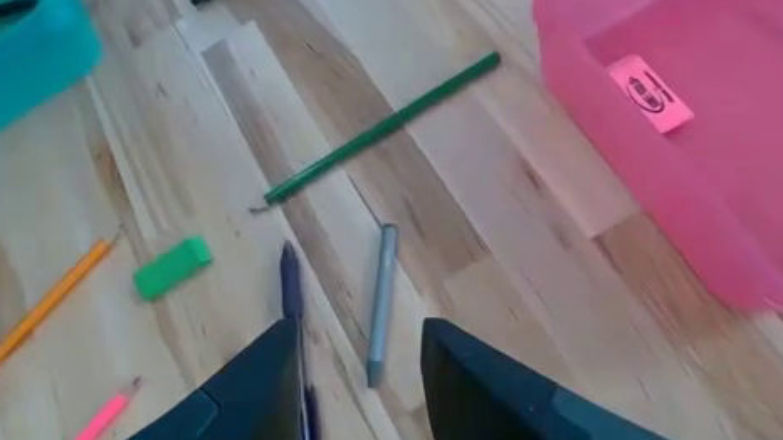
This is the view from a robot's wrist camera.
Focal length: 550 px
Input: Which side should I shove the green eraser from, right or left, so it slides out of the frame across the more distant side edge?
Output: Left
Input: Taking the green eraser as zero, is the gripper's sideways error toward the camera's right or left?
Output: Right
